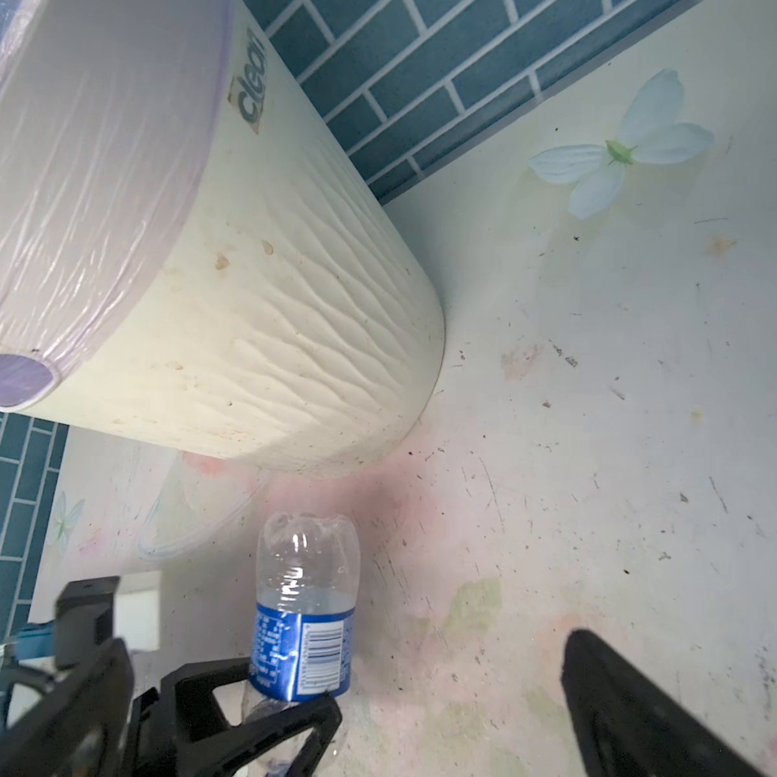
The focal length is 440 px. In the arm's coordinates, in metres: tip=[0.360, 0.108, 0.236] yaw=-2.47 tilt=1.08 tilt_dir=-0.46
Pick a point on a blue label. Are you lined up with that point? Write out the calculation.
Blue label: pixel (303, 645)
Going straight down, the gripper lands at: (581, 641)
Gap right in the picture: about -0.105 m
Gap up in the picture: about 0.000 m
Picture right, in the arm's axes = (cos(yaw), sin(yaw)) = (cos(-2.47), sin(-2.47)) = (-0.783, -0.622)
Picture up, in the arm's axes = (-sin(yaw), cos(yaw)) = (0.622, -0.783)
Move = gap right * picture right + gap up * picture up = -0.105 * (-0.783, -0.622) + 0.000 * (0.622, -0.783) = (0.082, 0.065) m
Goal = tip + move = (0.360, 0.108) + (0.082, 0.065) = (0.442, 0.173) m
Distance to move = sqrt(0.082^2 + 0.065^2) = 0.105 m
Lined up (within 0.02 m)? 0.105 >= 0.02, so no
